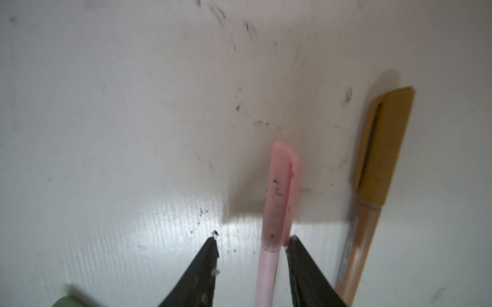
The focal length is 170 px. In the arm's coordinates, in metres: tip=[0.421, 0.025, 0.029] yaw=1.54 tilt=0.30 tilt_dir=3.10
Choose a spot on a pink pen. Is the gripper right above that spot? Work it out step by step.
Pink pen: pixel (265, 276)
Going straight down, the gripper lands at: (250, 228)
Gap right in the image ≈ 0.010 m
Gap up in the image ≈ -0.031 m
Image right, in the arm's axes = (cos(yaw), sin(yaw)) = (cos(1.54), sin(1.54)) = (0.031, 1.000)
Image up, in the arm's axes = (-sin(yaw), cos(yaw)) = (-1.000, 0.031)
Move = gap right · image right + gap up · image up = 0.010 · (0.031, 1.000) + (-0.031) · (-1.000, 0.031) = (0.031, 0.009) m
New position = tip + move = (0.421, 0.025) + (0.031, 0.009) = (0.452, 0.034) m
Length of the move = √(0.031² + 0.009²) = 0.032 m
Lined up (within 0.02 m)? 0.032 ≥ 0.02, so no
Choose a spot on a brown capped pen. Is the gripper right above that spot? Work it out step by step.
Brown capped pen: pixel (356, 247)
Going straight down, the gripper lands at: (250, 228)
Gap right in the image ≈ 0.063 m
Gap up in the image ≈ -0.006 m
Image right, in the arm's axes = (cos(yaw), sin(yaw)) = (cos(1.54), sin(1.54)) = (0.031, 1.000)
Image up, in the arm's axes = (-sin(yaw), cos(yaw)) = (-1.000, 0.031)
Move = gap right · image right + gap up · image up = 0.063 · (0.031, 1.000) + (-0.006) · (-1.000, 0.031) = (0.008, 0.063) m
New position = tip + move = (0.421, 0.025) + (0.008, 0.063) = (0.429, 0.088) m
Length of the move = √(0.008² + 0.063²) = 0.064 m
Lined up (within 0.02 m)? 0.064 ≥ 0.02, so no
